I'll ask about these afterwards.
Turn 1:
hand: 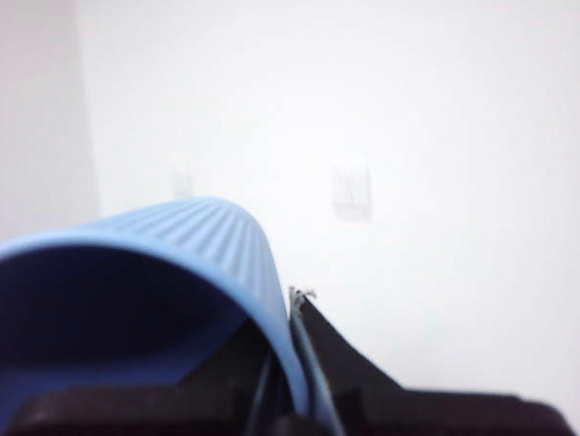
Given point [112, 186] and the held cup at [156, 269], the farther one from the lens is point [112, 186].
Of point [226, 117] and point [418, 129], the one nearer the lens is point [418, 129].
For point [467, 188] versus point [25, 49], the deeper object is point [25, 49].
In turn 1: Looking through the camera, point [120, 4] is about one hundred eighteen centimetres away.
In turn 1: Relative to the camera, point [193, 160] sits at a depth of one hundred thirteen centimetres.
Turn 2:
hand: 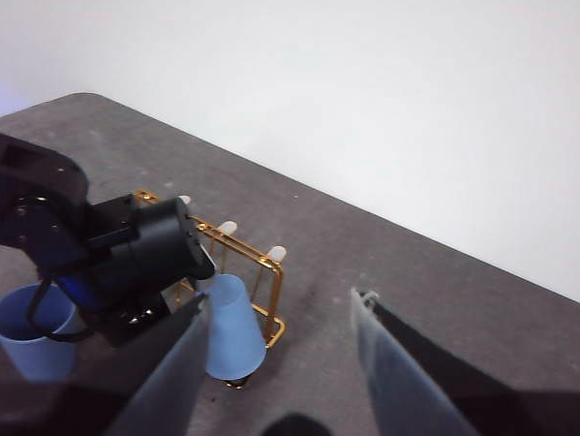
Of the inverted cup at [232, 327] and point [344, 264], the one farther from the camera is point [344, 264].
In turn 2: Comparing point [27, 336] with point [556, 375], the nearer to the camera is point [27, 336].
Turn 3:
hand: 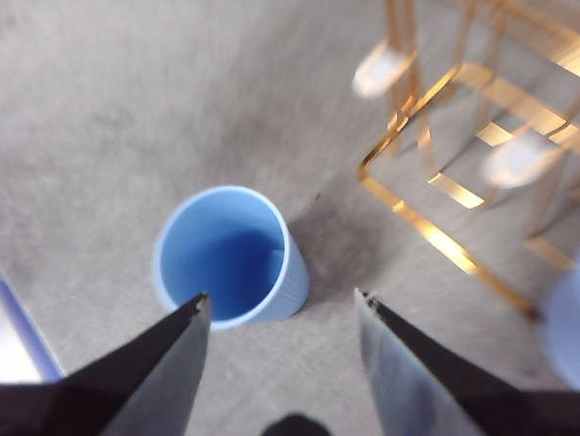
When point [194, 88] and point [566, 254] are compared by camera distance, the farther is point [194, 88].
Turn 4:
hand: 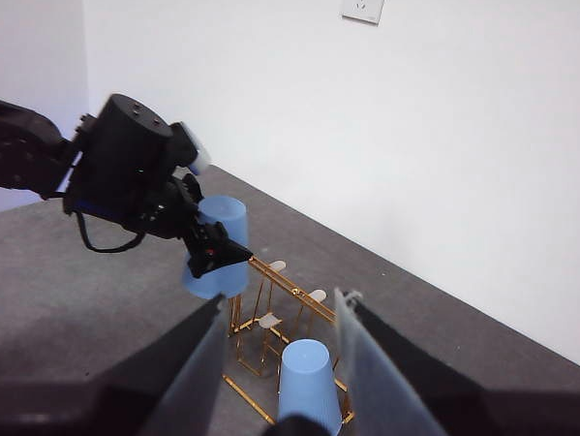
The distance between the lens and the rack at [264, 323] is fifty-six centimetres.
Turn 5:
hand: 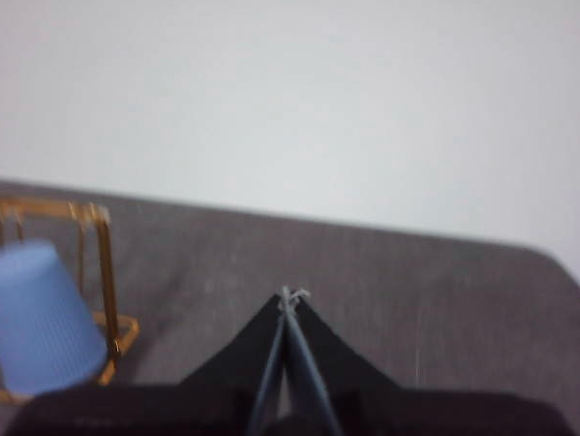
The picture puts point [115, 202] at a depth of eighty centimetres.
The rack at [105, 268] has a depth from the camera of forty centimetres.
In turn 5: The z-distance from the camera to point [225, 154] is seventy-nine centimetres.
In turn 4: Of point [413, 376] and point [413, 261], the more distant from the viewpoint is point [413, 261].
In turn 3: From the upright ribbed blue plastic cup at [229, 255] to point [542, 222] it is twenty-two centimetres.
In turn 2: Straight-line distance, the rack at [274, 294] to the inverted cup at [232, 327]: seven centimetres.
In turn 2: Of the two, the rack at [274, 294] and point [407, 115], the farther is point [407, 115].
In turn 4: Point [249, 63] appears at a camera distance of one hundred three centimetres.
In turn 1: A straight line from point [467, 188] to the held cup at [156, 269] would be sixty-eight centimetres long.
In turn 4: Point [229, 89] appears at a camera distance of one hundred nine centimetres.
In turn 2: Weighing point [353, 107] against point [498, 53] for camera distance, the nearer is point [498, 53].
